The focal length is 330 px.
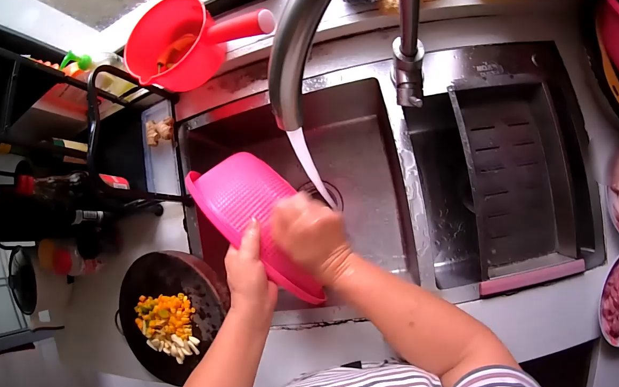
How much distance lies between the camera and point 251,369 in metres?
0.356

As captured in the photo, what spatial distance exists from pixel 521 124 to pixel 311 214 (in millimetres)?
423

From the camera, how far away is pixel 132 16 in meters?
0.740

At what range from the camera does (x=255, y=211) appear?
435 millimetres

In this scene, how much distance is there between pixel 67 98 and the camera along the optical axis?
21.05 inches

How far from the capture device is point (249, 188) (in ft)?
1.508

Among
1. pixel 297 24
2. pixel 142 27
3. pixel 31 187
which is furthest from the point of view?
pixel 142 27

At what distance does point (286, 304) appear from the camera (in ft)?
1.696

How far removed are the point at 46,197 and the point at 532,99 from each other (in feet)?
2.817

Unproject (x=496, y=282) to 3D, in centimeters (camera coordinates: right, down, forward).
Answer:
(29.2, 12.9, 43.2)

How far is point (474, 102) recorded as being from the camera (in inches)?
20.12

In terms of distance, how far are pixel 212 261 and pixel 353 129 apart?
1.303ft

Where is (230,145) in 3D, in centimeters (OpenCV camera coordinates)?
(-16.6, -10.3, 67.6)

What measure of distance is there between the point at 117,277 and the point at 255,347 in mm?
484

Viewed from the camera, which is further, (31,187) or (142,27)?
(142,27)

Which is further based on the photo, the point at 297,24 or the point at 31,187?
the point at 31,187

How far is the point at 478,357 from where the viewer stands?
0.271 metres

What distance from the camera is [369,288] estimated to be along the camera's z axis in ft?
1.204

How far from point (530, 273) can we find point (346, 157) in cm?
43.1

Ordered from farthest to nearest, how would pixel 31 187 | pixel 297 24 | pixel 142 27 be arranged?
pixel 142 27, pixel 31 187, pixel 297 24

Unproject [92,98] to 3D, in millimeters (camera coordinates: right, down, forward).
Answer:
(-299, -142, 373)

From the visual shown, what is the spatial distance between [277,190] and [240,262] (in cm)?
12.3
